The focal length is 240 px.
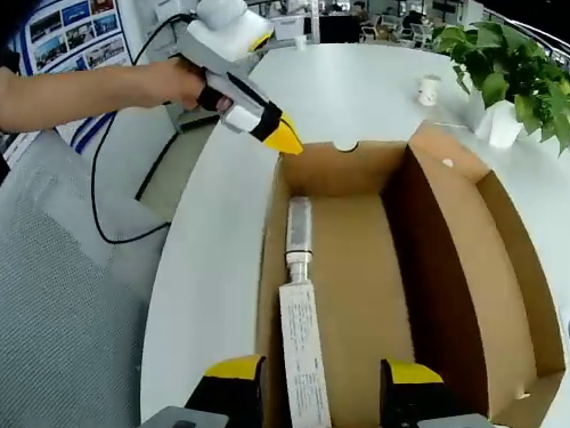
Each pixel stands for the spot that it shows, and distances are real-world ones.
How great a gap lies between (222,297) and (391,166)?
0.853 feet

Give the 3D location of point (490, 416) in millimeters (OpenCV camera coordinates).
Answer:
(128, 127, 68)

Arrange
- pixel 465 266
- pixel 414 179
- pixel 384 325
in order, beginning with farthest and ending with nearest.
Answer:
1. pixel 414 179
2. pixel 384 325
3. pixel 465 266

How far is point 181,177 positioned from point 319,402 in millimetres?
1921

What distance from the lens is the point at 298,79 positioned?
2.320 ft

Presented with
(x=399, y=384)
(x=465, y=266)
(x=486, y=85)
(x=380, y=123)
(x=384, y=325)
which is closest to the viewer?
(x=399, y=384)

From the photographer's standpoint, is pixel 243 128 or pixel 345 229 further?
pixel 345 229

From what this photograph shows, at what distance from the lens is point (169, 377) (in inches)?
8.09

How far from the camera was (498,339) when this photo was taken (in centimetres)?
11.2

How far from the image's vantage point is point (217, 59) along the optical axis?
175 millimetres

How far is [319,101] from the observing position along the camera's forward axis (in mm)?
558

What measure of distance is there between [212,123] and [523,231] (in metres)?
2.57

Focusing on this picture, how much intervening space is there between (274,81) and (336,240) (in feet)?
2.14

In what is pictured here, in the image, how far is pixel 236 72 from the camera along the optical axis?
0.753 feet

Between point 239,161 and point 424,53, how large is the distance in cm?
144.2

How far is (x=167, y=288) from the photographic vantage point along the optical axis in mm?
282

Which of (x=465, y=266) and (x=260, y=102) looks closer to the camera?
(x=465, y=266)

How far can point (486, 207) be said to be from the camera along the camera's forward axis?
253mm

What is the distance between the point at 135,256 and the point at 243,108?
248 mm

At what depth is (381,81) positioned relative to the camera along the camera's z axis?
2.113 feet

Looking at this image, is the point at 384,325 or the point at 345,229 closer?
the point at 384,325

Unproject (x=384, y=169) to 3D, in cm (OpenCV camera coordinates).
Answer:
(12.4, -5.9, 28.5)

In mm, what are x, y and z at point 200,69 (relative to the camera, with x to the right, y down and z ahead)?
(-86, -140, 192)
